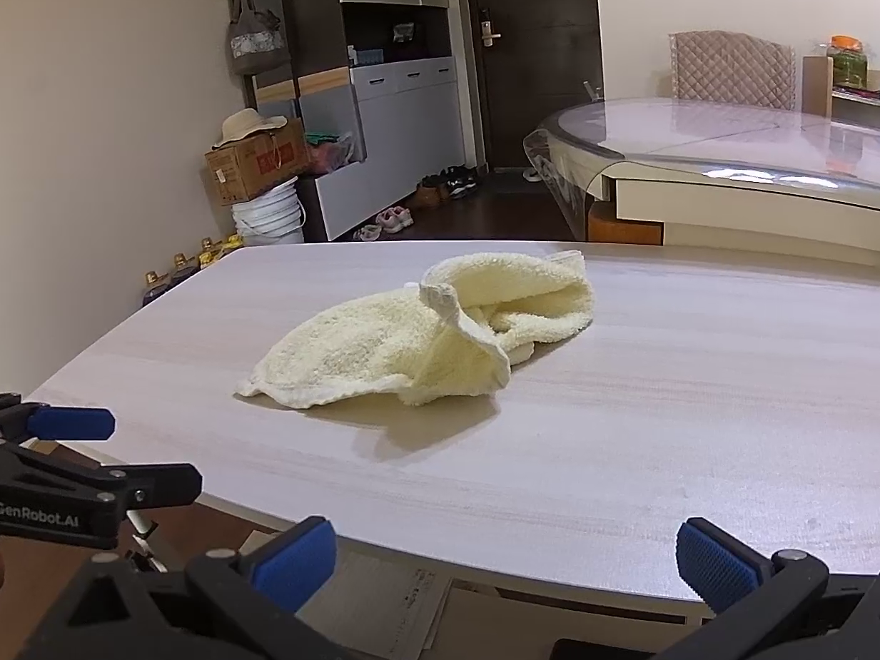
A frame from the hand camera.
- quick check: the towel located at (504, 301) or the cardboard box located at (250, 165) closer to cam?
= towel
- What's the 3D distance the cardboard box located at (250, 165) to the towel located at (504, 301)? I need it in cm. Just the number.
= 198.5
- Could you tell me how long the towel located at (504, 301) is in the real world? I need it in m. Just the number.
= 0.243
